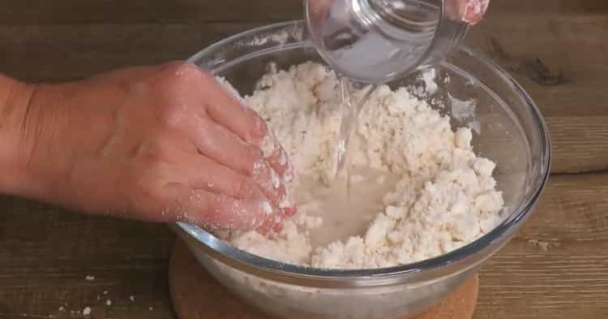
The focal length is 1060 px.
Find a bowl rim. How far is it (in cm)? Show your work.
Position in the image: (399, 270)
Endpoints: (172, 225), (548, 166)
Size in the image = √((548 - 172)² + (225 - 166)²) = 381 px
Real size ≈ 23.5 cm
Depth = focal length × real size / size in the image = 1060 × 23.5 / 381 = 65.4 cm
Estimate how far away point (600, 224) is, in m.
0.822
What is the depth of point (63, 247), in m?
0.802
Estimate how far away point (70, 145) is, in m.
0.665
